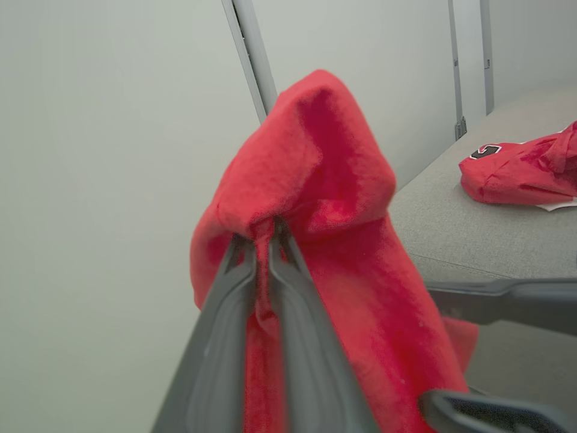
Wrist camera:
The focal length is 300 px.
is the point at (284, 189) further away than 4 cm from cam yep
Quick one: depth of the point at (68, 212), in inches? The depth of the point at (68, 212) is 17.8 in.
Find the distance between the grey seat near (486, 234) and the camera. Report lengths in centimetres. The grey seat near (486, 234) has a depth from the camera of 44.3 cm.
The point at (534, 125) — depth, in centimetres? The point at (534, 125) appears at a camera distance of 68.4 cm.
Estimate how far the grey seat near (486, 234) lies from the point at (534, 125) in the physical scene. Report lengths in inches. A string stretched from the point at (534, 125) to the grey seat near (486, 234) would measure 17.2 in.
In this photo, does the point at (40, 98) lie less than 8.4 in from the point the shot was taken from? nope
